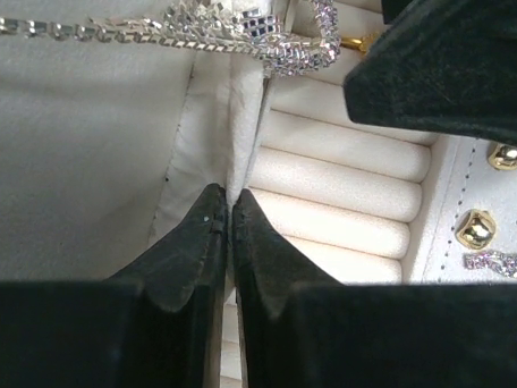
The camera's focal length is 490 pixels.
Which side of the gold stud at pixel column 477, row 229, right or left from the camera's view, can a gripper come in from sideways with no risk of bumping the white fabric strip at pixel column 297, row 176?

right

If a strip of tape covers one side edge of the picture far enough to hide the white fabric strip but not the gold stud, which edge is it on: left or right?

left

